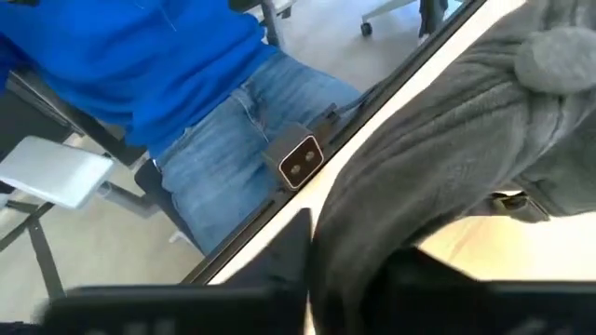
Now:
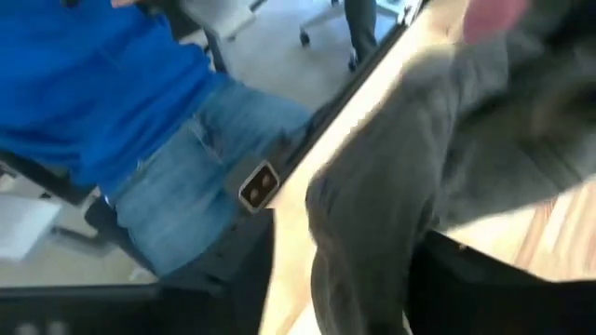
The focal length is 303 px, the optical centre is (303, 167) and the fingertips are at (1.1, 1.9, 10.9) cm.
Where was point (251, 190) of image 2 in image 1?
[293, 166]
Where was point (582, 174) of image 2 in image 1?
out of view
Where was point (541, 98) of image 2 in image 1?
out of view
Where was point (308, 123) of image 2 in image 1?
[360, 100]
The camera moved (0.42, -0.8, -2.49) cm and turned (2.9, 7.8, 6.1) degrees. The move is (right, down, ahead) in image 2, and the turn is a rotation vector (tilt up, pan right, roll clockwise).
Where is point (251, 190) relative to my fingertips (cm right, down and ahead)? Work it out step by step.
Match in image 1: (293, 166)
Lens distortion: small
With the camera's turn undone = (293, 166) rotated by (-2.9, -7.8, -6.1) degrees = (252, 185)
Shift in y = 185 - 190 = -5 px, too small to triangulate
Depth by eye ≈ 29.0 cm
Right of the camera = (x - centre x) · depth / focal length = (251 - 303) · 29.0 / 303 = -5.0 cm
Down from the camera = (y - centre y) · depth / focal length = (190 - 167) · 29.0 / 303 = 2.2 cm
From the fingertips = (right, down, depth) - fingertips = (-5.0, 2.2, 29.0) - (1.1, 1.9, 10.9) = (-6.1, 0.3, 18.1) cm
Is that point where the fingertips would close? no
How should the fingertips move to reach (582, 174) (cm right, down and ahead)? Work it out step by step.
Match in image 1: out of view, so can't triangulate
Depth by eye ≈ 10.6 cm
Right of the camera ≈ 9.9 cm
Down from the camera ≈ 0.3 cm
From the fingertips = (right, down, depth) - fingertips = (9.9, 0.3, 10.6) - (1.1, 1.9, 10.9) = (8.8, -1.6, -0.3) cm
Is that point where the fingertips would close? no
